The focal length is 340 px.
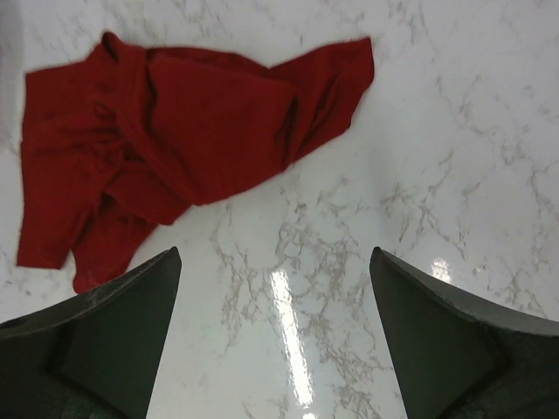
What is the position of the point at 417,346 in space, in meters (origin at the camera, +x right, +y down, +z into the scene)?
(0.041, 0.040, 0.101)

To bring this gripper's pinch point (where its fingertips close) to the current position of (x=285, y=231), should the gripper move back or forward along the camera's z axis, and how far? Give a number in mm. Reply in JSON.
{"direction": "forward", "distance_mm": 193}

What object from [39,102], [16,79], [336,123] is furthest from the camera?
[16,79]

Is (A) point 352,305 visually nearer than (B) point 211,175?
Yes

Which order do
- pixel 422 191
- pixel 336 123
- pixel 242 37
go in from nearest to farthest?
pixel 422 191 → pixel 336 123 → pixel 242 37

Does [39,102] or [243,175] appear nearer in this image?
[243,175]

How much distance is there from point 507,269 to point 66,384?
0.308 metres

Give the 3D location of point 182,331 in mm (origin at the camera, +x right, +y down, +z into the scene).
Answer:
(-105, 132, 371)

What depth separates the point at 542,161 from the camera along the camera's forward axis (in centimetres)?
27.4

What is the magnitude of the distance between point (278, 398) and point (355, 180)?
0.732 feet

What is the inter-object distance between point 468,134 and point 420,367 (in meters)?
0.257

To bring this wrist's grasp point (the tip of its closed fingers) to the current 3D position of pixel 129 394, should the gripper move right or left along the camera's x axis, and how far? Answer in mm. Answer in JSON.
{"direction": "left", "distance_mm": 42}

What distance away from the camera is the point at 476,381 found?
71 millimetres

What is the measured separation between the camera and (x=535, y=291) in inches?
10.50

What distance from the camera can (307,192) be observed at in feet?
1.112

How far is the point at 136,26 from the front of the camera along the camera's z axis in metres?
0.442

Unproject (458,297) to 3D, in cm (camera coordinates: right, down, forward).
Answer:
(4.9, 2.3, 9.1)

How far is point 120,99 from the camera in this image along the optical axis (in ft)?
1.186

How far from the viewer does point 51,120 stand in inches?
16.60

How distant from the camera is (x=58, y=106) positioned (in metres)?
0.468

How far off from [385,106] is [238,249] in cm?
20.3

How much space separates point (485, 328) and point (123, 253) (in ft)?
1.320

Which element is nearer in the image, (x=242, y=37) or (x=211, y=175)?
(x=211, y=175)

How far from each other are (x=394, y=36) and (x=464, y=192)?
16.3 centimetres

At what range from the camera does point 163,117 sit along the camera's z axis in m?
0.340

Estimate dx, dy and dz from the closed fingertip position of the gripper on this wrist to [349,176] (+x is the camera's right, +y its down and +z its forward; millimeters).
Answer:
(70, -53, 177)

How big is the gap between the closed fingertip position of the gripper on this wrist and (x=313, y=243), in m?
0.187
